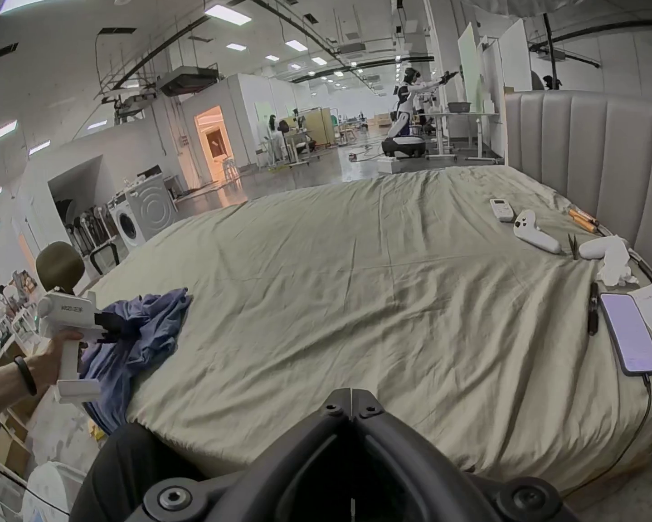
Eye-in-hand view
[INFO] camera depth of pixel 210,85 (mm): 5658
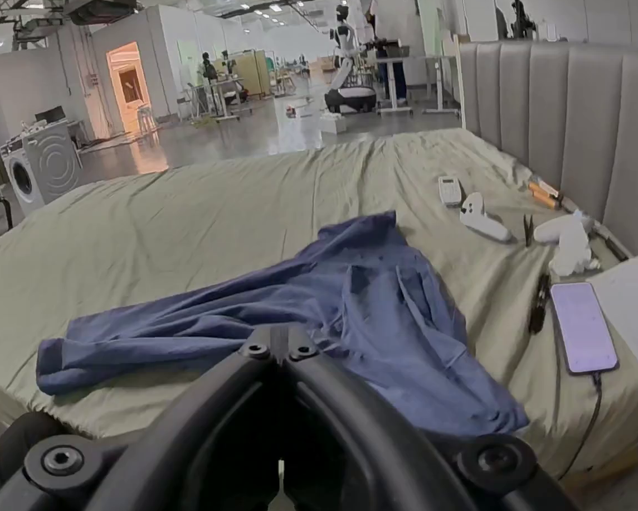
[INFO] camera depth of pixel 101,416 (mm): 325
